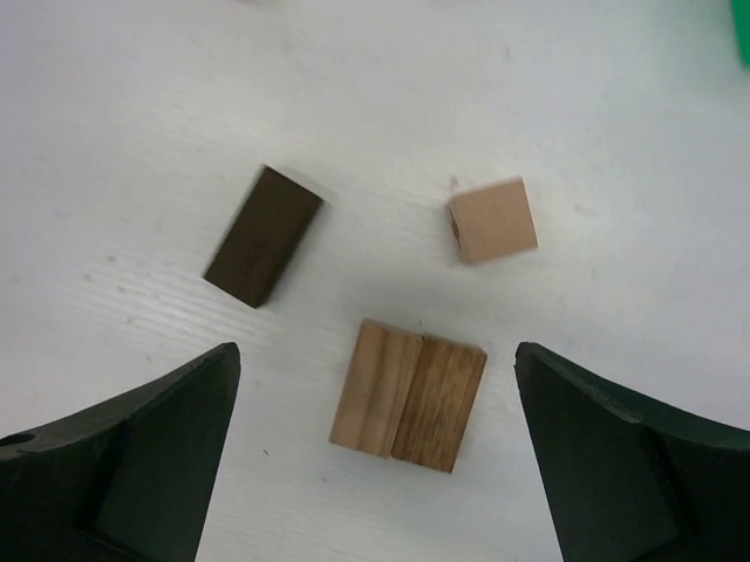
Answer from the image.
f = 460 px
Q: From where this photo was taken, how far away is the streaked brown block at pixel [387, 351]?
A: About 20.7 cm.
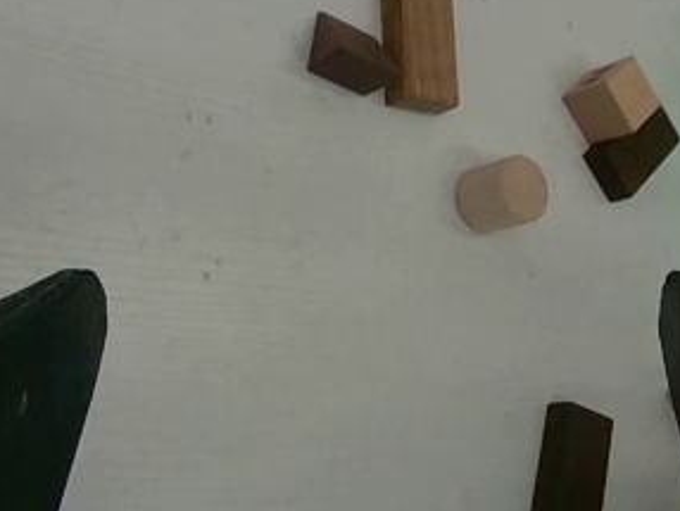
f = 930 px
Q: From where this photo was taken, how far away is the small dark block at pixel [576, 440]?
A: About 41.0 cm.
